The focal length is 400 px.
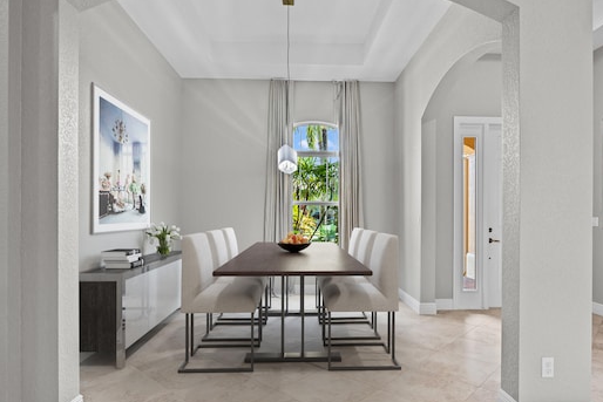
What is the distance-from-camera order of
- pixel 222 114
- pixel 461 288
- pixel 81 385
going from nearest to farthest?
pixel 81 385 → pixel 461 288 → pixel 222 114

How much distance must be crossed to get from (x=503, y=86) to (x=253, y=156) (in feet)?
12.1

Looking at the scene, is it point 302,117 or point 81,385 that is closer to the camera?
point 81,385

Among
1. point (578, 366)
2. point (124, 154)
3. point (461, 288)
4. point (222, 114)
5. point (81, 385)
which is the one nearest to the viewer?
point (578, 366)

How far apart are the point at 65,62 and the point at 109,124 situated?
4.58ft

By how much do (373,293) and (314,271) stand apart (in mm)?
627

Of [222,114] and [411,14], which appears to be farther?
[222,114]

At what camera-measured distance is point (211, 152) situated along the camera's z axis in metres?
5.45

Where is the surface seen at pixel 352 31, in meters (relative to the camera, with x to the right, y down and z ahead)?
(0.59, -1.93, 4.58)

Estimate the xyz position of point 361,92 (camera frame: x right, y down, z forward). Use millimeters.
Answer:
(841, -1498, 5498)

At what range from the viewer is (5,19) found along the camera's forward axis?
1.98 m

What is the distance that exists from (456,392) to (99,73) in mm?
3545

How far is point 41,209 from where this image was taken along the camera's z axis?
6.62 feet

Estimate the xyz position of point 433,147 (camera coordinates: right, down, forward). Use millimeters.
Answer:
(1474, -597, 4379)

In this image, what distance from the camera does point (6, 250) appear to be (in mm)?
1929

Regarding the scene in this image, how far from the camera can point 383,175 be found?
17.9 feet

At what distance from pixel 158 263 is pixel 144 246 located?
0.65m

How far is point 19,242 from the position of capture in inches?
78.7

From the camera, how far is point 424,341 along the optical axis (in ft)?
11.0

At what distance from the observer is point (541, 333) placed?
201 cm

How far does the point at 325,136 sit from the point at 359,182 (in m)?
0.83

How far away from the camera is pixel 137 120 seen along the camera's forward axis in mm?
4000
